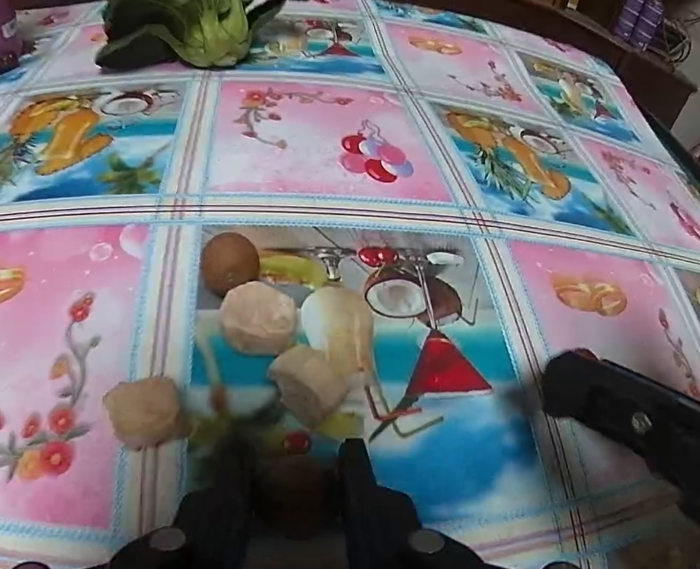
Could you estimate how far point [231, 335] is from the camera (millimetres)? 148
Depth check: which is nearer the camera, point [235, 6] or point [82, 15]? point [235, 6]
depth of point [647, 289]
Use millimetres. 233
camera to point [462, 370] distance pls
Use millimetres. 168
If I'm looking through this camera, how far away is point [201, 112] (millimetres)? 251
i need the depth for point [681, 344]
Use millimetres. 212
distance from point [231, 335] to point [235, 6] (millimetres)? 242
